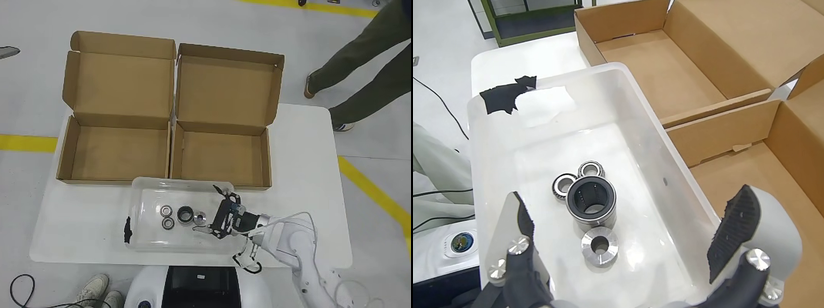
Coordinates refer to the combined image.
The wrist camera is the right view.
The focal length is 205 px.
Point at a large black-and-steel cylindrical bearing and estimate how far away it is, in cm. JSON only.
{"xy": [592, 202], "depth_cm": 24.7}
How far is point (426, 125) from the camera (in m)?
1.050
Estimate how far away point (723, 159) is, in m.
0.308
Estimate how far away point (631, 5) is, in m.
0.398
